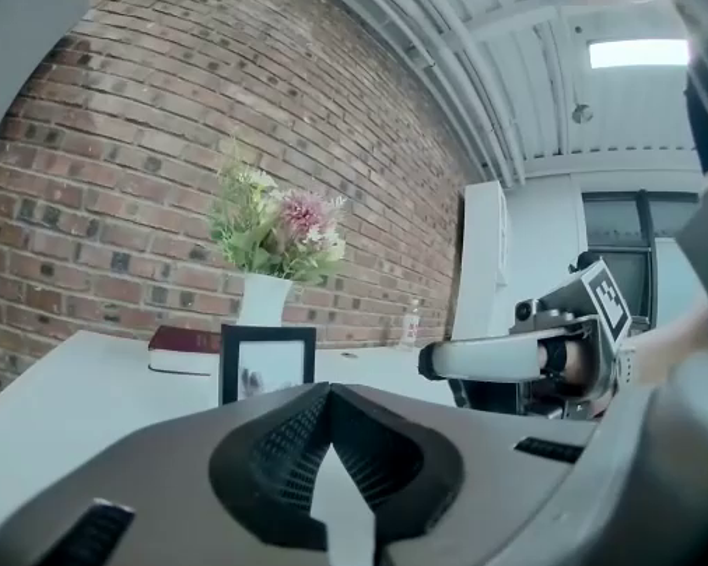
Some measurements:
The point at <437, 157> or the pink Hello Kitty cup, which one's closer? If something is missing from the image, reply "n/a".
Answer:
n/a
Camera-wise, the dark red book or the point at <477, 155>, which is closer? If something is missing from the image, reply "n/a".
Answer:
The dark red book
